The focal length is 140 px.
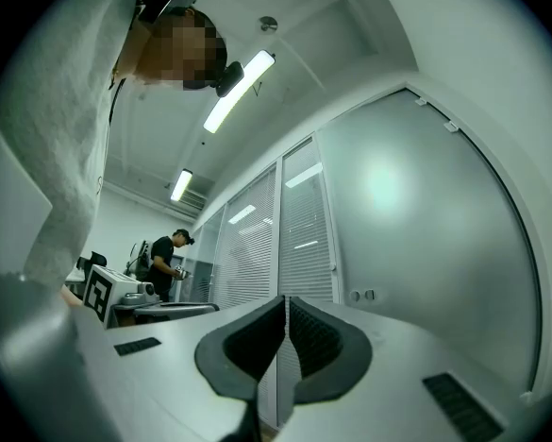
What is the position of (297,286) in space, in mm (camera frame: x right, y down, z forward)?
(121, 375, 761)

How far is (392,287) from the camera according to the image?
42.4cm

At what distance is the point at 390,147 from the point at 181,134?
342.9 cm

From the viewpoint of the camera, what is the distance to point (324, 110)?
3.901 feet

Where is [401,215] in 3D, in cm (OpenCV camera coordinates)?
(53.5, -2.6, 48.5)

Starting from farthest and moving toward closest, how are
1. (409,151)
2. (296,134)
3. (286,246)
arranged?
(296,134) > (286,246) > (409,151)

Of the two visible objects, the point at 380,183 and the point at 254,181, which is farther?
the point at 254,181

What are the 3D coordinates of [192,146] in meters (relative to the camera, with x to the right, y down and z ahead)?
(-1.795, -1.577, 2.639)

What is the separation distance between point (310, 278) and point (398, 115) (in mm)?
1135

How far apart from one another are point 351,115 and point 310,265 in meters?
1.151

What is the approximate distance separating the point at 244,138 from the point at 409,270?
3.157 metres

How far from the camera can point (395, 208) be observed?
1.678 ft

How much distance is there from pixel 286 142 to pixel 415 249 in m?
1.531

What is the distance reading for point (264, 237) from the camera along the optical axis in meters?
1.156

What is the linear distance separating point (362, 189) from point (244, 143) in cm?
278.8

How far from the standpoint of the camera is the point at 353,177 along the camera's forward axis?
0.727 metres

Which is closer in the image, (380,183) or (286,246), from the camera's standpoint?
(380,183)

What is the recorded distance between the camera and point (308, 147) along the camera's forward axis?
115.1 cm

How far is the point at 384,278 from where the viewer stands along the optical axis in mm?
460

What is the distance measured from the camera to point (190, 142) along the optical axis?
8.343 ft

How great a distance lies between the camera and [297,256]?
0.841 m

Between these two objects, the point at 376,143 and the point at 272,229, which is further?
the point at 272,229

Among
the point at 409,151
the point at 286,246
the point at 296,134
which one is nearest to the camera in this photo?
the point at 409,151
